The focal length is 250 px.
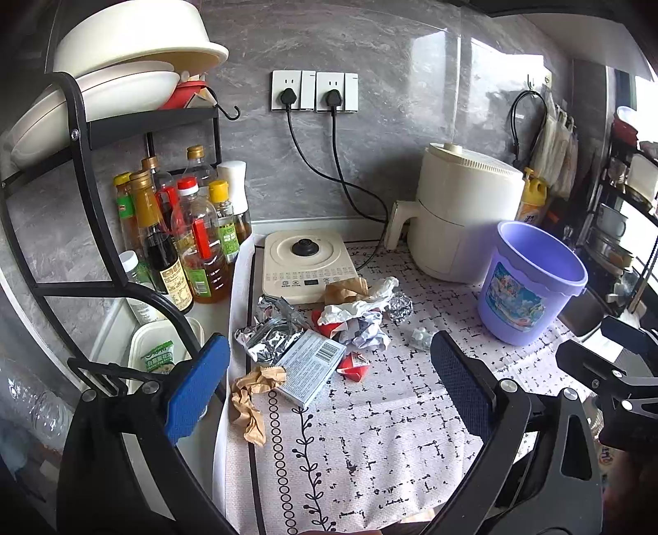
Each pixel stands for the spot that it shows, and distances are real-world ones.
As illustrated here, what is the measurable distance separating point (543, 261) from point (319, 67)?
1.943 feet

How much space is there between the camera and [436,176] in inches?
16.29

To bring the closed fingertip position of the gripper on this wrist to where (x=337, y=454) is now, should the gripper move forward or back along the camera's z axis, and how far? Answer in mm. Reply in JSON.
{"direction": "forward", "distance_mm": 97}

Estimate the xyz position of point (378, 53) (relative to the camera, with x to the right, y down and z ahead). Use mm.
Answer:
(107, -444, 389)

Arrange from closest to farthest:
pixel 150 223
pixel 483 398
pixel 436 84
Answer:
1. pixel 483 398
2. pixel 150 223
3. pixel 436 84

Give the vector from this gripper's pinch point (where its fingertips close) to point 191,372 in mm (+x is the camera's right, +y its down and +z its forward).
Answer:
(-50, 5, -53)

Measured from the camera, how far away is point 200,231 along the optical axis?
1.134 ft

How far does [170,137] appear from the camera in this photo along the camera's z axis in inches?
16.03

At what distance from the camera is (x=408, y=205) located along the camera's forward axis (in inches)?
19.37

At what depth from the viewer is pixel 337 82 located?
1.361 feet

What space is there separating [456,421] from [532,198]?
0.693 m

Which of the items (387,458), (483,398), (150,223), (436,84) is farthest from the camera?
(436,84)

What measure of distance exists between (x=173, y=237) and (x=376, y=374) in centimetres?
36.8

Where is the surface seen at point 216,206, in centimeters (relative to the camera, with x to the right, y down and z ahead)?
(-20.0, -10.2, 41.2)

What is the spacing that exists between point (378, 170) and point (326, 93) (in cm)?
21.5

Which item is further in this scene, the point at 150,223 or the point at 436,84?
the point at 436,84

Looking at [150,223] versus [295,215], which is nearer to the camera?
[150,223]

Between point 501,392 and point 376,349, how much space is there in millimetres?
309

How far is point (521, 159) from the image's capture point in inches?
22.37

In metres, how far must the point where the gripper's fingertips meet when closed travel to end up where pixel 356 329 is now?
0.219

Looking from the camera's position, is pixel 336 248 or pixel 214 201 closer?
pixel 214 201

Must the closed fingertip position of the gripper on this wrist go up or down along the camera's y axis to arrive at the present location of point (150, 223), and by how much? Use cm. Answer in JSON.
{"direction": "up", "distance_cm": 9.3}

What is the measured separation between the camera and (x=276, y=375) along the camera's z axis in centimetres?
26.7

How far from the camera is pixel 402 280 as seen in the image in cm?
49.5

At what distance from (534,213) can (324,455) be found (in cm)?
85.5

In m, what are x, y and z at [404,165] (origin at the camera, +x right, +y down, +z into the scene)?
(0.182, -0.235, 0.554)

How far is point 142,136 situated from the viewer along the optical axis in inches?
14.72
